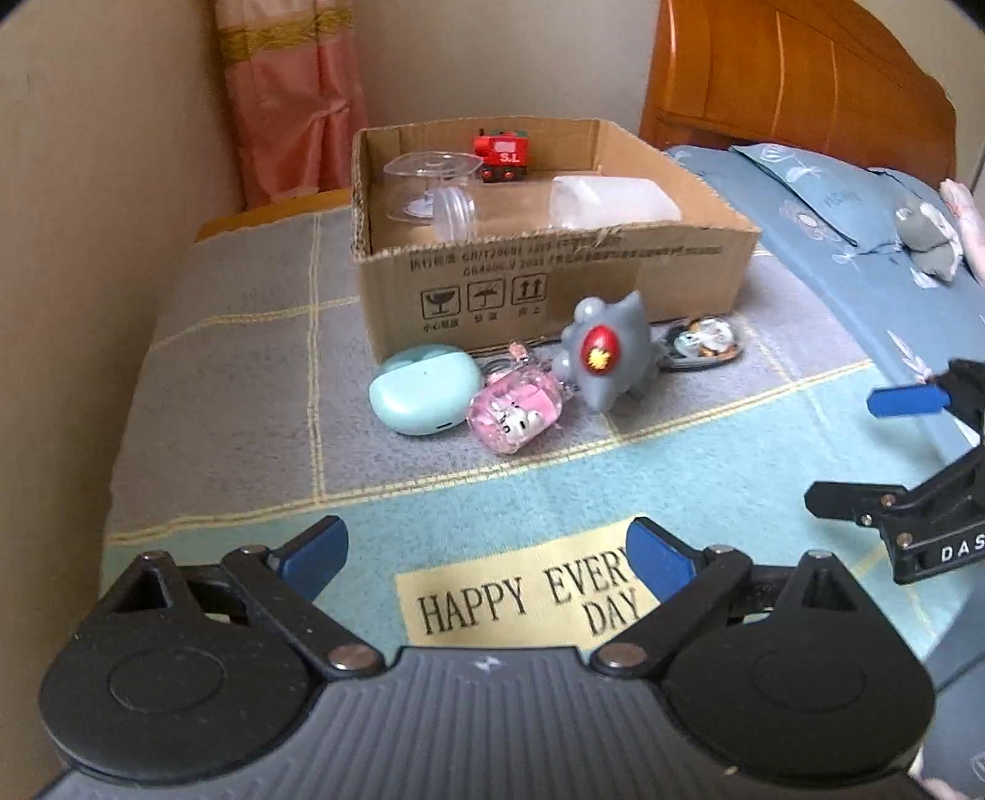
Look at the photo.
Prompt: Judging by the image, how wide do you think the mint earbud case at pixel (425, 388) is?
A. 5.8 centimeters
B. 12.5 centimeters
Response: A. 5.8 centimeters

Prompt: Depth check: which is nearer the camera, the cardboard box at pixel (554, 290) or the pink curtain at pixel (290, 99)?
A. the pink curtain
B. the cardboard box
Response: B. the cardboard box

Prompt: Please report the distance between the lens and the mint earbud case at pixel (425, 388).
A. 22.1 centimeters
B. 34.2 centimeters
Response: A. 22.1 centimeters

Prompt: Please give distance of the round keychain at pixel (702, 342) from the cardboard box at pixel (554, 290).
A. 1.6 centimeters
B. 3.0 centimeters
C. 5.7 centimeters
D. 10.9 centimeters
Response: D. 10.9 centimeters

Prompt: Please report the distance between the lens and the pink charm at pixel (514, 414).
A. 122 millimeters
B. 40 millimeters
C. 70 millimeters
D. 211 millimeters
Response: D. 211 millimeters

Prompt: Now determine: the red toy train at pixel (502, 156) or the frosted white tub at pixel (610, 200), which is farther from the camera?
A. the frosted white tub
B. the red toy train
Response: B. the red toy train

